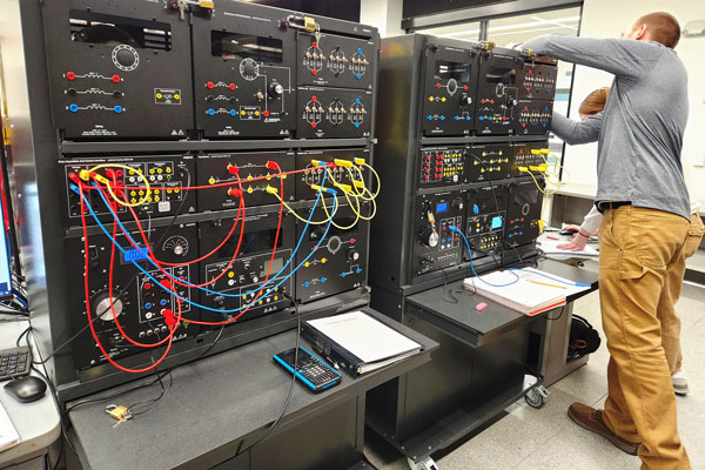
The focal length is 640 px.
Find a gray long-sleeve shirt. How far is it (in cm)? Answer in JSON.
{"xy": [632, 120], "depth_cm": 217.7}
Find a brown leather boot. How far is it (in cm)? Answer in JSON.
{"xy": [599, 427], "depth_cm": 247.3}
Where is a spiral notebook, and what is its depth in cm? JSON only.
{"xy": [524, 289], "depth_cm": 220.0}
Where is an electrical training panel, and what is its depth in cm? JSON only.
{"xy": [457, 159], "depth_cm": 221.4}
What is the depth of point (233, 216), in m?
1.71
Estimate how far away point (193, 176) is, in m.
1.63
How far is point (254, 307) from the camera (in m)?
1.80
